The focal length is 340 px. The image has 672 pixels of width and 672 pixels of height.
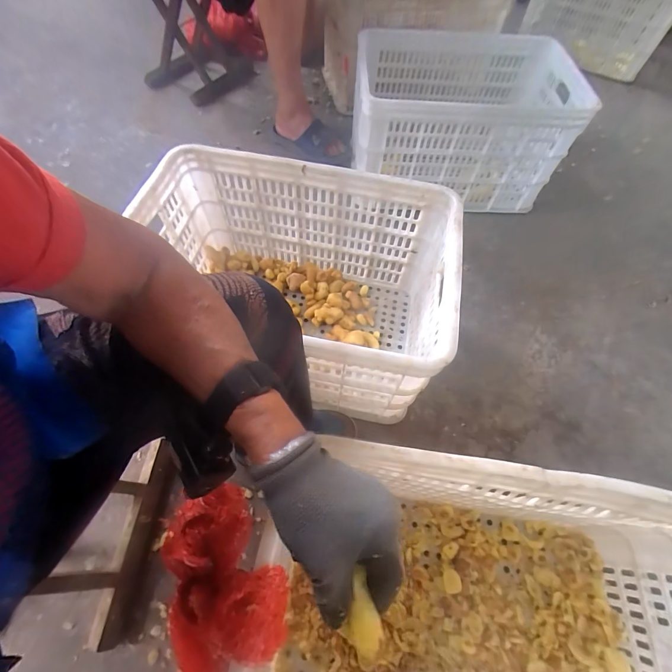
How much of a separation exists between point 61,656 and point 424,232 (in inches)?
35.32

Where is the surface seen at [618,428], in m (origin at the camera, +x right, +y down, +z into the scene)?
(0.560, 0.182, 0.681)

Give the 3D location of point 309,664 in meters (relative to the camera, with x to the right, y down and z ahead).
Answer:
(-0.038, 0.469, 0.492)

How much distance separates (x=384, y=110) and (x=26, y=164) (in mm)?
726

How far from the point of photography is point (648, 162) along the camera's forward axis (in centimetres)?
110.7

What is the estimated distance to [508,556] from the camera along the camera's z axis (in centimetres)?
56.1

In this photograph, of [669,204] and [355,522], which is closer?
[355,522]

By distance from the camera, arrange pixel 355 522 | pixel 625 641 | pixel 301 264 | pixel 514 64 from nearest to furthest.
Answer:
pixel 355 522, pixel 625 641, pixel 301 264, pixel 514 64

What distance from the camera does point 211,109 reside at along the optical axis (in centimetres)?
123.9

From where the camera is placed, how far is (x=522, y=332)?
793 millimetres

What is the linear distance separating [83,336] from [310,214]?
1.617ft

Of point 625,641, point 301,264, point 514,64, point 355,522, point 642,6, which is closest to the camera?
point 355,522

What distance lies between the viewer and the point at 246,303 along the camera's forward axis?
0.299 metres

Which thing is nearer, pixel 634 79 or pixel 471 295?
pixel 471 295

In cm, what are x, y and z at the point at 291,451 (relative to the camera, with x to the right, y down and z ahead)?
(-2.9, 7.4, 22.0)

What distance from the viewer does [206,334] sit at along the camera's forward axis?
0.248 metres

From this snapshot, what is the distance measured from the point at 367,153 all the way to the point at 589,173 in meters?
0.789

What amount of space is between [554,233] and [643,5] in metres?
1.323

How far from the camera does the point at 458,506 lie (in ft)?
1.938

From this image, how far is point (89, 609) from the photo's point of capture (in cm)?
52.7

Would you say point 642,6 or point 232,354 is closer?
point 232,354

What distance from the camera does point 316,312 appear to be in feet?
2.414

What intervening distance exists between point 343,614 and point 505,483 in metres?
0.249
